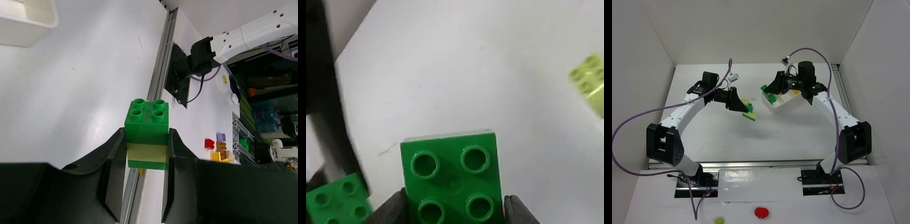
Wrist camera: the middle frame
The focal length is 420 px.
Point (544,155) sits 43 cm from the camera.
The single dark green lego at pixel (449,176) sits 14 cm from the camera.
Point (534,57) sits 48 cm from the camera.
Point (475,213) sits 13 cm from the camera.
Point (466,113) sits 52 cm from the camera.
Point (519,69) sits 49 cm from the camera.
